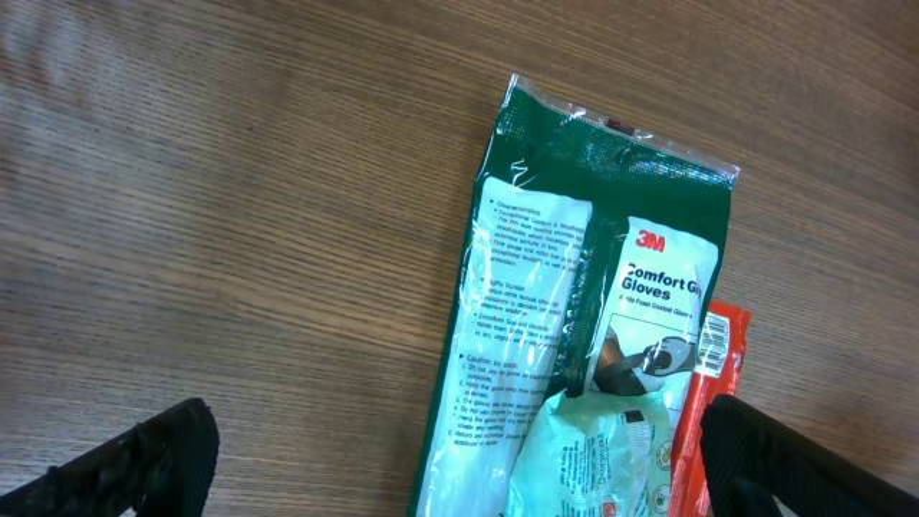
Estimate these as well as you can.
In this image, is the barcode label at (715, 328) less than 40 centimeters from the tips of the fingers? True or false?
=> true
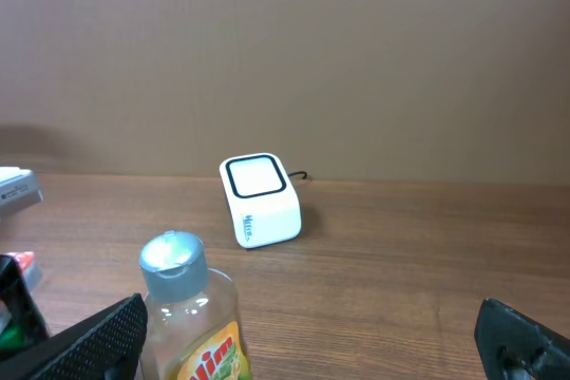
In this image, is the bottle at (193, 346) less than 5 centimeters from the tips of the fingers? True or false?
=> false
